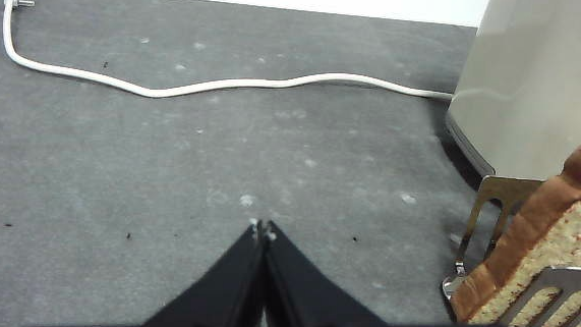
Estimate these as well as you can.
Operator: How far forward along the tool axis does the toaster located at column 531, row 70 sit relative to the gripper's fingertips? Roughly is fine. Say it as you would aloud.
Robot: One hundred ninety-six millimetres
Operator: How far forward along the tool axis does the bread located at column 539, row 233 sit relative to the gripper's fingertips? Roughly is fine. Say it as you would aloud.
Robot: Fifty-seven millimetres
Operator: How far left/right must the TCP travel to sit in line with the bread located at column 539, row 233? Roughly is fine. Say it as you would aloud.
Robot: Right by one hundred eighteen millimetres
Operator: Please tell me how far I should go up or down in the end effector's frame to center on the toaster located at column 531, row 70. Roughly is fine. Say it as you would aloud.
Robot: Up by eight millimetres
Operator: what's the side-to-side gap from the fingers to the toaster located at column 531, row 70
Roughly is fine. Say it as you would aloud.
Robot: Right by one hundred eighty-one millimetres
